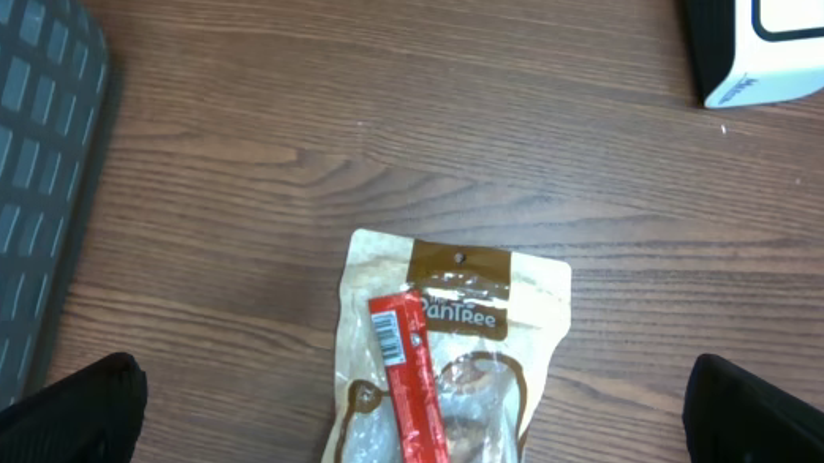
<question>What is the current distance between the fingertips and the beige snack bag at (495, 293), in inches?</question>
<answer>My estimate: 10.2 in.</answer>
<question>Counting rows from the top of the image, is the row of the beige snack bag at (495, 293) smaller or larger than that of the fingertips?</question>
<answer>The row number is smaller for the beige snack bag at (495, 293).</answer>
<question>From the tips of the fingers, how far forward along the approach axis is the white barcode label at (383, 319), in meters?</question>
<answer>0.190 m from the fingertips.</answer>
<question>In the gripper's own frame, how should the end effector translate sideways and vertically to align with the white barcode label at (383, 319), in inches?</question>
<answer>In the gripper's own frame, pointing the fingers straight at the white barcode label at (383, 319) calls for a shift of 0.6 in left and 5.5 in down.</answer>
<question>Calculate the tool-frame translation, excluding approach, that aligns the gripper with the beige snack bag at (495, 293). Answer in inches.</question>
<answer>In the gripper's own frame, pointing the fingers straight at the beige snack bag at (495, 293) calls for a shift of 2.3 in right and 5.3 in down.</answer>
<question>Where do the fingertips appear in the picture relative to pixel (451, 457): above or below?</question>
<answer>The fingertips appear above pixel (451, 457) in the picture.</answer>
